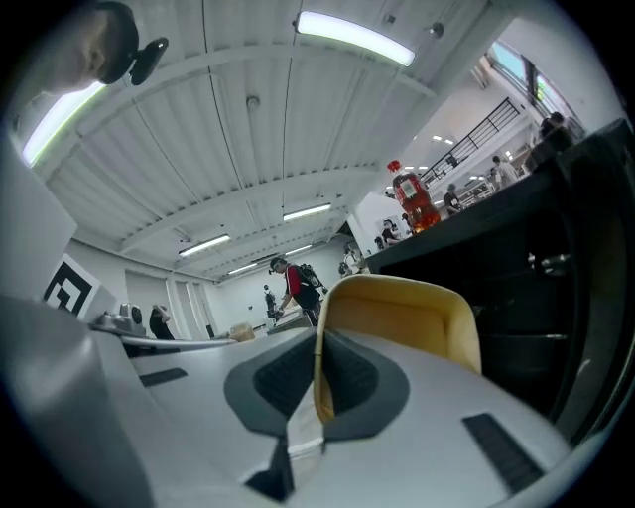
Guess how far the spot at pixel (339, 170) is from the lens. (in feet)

9.1

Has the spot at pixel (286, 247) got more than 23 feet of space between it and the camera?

No

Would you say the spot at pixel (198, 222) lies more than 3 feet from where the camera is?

Yes

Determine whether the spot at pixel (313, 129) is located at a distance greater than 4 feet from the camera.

Yes

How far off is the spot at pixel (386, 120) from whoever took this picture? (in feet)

6.2

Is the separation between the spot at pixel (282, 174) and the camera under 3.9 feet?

No

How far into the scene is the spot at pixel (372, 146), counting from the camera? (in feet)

8.0

